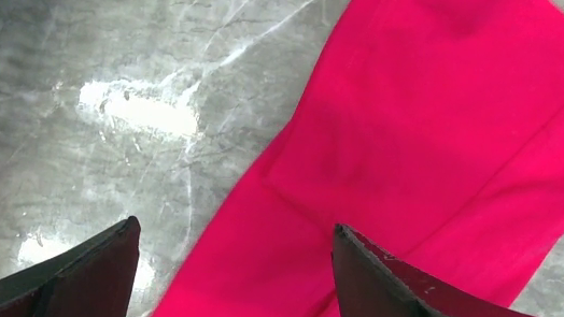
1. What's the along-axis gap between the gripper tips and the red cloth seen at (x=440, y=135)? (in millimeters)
About 129 mm, forward only.
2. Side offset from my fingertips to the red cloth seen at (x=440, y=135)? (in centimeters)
Maybe 13.5 cm right.
